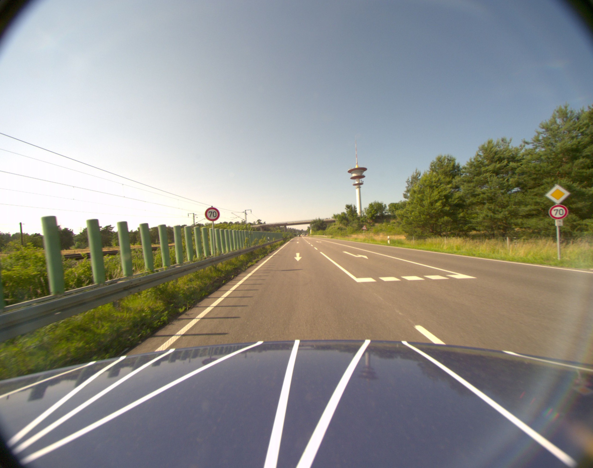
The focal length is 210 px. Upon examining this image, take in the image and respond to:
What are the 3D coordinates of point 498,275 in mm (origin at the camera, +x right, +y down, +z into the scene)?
(7106, 1386, 7385)

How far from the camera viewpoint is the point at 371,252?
1650cm

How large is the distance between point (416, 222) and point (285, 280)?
21540 mm

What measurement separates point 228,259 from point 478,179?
26.8m

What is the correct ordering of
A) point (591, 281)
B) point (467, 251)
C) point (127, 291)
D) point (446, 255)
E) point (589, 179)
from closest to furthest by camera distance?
point (127, 291) → point (591, 281) → point (446, 255) → point (467, 251) → point (589, 179)

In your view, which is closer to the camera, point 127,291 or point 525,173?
point 127,291

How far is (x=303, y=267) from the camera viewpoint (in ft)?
33.2

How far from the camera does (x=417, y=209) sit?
2449 cm

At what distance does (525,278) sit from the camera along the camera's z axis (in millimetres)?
6954

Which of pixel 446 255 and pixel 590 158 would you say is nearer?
pixel 446 255

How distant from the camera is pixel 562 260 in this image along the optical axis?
9122 millimetres

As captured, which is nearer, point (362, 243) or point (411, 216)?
point (411, 216)

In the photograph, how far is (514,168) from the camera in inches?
766

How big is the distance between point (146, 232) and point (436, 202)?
27.0 m

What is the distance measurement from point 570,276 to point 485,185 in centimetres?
2062

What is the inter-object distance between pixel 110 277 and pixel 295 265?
7365 millimetres

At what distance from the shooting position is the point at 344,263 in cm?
1139

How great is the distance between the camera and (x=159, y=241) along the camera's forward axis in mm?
5709

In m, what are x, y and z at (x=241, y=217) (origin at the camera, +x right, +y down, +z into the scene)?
(-14.21, -4.72, 52.46)

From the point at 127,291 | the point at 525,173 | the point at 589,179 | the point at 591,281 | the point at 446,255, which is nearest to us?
the point at 127,291

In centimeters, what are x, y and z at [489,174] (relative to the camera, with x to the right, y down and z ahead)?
(1969, -633, 2133)

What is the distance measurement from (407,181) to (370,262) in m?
30.9

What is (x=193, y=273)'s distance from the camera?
6613 millimetres
